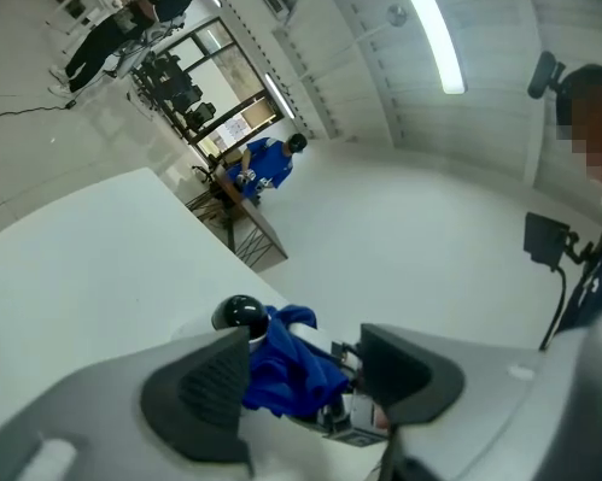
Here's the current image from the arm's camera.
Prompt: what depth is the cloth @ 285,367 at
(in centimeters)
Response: 14.8

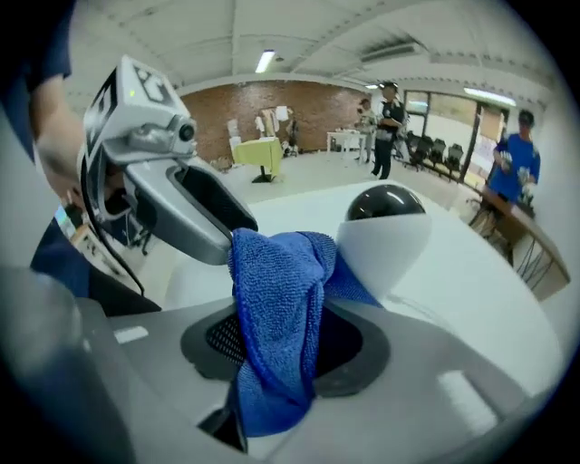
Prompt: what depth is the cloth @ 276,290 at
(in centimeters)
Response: 7.1

